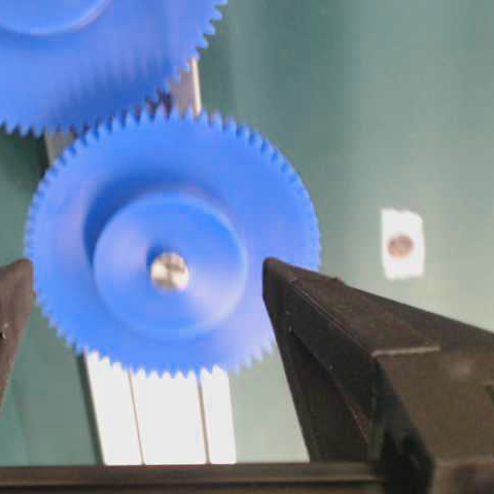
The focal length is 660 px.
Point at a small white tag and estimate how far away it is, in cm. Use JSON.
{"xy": [401, 244], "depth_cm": 29.5}
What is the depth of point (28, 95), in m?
0.226
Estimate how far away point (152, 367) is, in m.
0.239
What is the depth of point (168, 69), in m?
0.221
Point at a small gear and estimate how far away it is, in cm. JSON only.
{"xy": [171, 255], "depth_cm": 21.6}
